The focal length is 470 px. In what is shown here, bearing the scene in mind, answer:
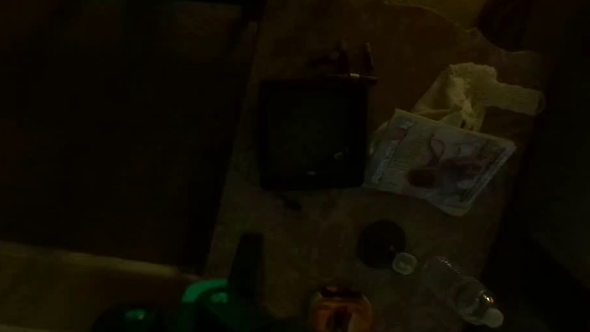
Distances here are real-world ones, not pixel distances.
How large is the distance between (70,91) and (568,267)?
122.1 centimetres

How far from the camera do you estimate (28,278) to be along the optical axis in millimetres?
1028

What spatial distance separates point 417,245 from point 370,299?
13.4 centimetres

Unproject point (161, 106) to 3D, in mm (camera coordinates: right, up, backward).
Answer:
(-333, 147, -1203)

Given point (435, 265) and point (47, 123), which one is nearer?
point (435, 265)

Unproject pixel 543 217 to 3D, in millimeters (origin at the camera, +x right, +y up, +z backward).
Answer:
(423, -89, -795)

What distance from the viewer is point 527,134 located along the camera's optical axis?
829 mm

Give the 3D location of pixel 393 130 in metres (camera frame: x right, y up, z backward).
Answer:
(0.157, 0.057, -0.758)

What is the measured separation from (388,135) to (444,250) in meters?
0.272

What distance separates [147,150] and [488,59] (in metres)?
0.828

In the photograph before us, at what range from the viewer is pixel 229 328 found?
0.102m

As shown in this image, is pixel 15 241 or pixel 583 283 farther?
pixel 15 241

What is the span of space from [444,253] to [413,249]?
0.209ft

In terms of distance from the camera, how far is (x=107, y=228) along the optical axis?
1.238 m

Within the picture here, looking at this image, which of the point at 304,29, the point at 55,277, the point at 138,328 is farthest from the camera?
the point at 55,277

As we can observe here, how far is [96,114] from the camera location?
1182 mm

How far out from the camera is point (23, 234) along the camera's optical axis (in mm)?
1200

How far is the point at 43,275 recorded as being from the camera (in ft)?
3.465

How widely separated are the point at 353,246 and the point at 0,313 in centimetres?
66.7

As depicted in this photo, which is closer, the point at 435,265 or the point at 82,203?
the point at 435,265

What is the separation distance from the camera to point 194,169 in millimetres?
1248

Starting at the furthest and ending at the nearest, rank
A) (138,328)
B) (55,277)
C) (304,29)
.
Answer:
1. (55,277)
2. (304,29)
3. (138,328)

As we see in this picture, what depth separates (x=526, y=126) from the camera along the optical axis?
826mm
